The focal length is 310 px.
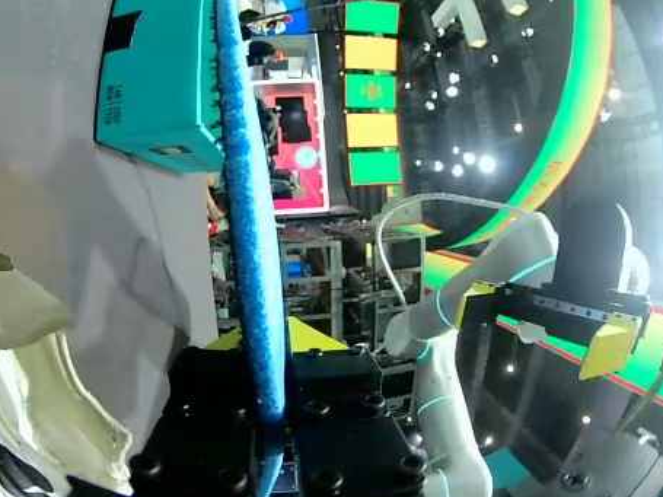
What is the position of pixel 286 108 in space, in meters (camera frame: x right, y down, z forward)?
(-0.954, -3.079, 6.270)

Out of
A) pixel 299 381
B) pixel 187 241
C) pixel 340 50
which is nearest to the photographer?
pixel 299 381

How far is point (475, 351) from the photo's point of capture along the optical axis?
5413mm

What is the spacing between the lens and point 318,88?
246.31 inches

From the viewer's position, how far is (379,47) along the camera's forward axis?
6229mm

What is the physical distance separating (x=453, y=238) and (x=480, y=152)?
1749 mm

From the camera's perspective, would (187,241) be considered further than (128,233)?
Yes

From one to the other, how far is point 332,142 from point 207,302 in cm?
631.7

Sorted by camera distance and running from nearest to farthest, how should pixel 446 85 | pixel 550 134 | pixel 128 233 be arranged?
1. pixel 128 233
2. pixel 550 134
3. pixel 446 85

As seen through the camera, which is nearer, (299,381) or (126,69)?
(299,381)

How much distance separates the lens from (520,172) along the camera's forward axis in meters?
4.417

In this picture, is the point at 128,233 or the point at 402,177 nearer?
the point at 128,233

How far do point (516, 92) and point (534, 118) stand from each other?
0.584 meters

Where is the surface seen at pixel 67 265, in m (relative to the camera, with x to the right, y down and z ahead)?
(-0.267, 0.029, 0.232)

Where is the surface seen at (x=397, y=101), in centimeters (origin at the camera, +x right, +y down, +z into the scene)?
(167.7, -347.5, 674.4)

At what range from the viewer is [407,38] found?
6.094m

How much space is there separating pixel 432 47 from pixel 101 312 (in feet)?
24.031

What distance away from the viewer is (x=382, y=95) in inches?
262.24

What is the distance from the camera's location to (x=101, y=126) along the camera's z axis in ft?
0.891

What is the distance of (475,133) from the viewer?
522.3 cm

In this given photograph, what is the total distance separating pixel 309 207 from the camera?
675.1 centimetres

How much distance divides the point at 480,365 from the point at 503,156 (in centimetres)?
389.9

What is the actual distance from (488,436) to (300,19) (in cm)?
999.7
